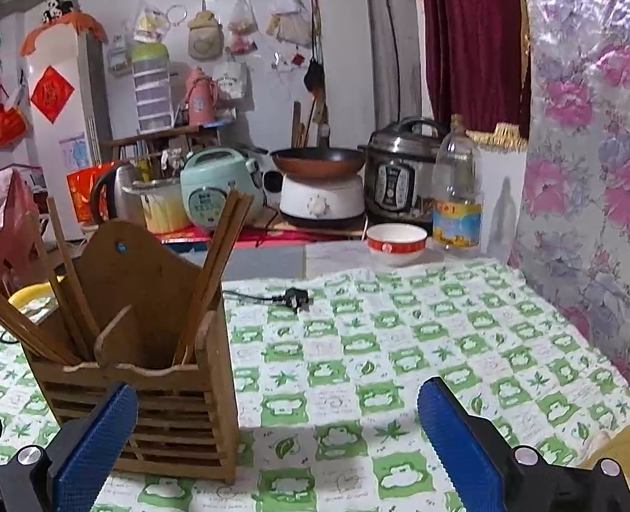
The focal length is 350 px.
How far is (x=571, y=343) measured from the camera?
360 millimetres

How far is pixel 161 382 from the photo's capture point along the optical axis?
0.185 meters

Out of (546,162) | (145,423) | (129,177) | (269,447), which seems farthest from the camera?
(129,177)

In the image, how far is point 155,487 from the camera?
0.678ft

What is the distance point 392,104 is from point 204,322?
87.49 inches

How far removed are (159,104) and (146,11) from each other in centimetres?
88.8

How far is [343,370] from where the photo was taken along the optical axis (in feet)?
1.171

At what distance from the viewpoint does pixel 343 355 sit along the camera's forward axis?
38.7 cm

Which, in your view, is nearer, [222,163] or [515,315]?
[515,315]

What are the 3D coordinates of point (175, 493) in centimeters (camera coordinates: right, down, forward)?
(-10.4, 18.3, 20.5)

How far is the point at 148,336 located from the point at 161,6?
8.677 feet

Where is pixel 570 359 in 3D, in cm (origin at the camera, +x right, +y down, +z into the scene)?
(32.7, 11.9, 33.3)

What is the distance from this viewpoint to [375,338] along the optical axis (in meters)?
0.415

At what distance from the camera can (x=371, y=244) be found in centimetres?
65.6

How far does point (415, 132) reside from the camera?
2.950 ft

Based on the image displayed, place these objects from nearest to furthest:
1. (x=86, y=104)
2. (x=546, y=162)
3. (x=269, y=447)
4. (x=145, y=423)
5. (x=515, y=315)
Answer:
1. (x=145, y=423)
2. (x=269, y=447)
3. (x=515, y=315)
4. (x=546, y=162)
5. (x=86, y=104)

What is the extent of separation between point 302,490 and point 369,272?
0.420 m

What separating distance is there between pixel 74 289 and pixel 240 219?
14.4 cm

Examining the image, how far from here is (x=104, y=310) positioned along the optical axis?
0.228 meters

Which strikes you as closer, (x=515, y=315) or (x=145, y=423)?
(x=145, y=423)

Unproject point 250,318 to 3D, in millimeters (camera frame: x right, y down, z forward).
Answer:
(-91, 88, 476)

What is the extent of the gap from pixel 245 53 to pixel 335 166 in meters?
1.809

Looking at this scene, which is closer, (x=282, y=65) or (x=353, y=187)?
(x=353, y=187)
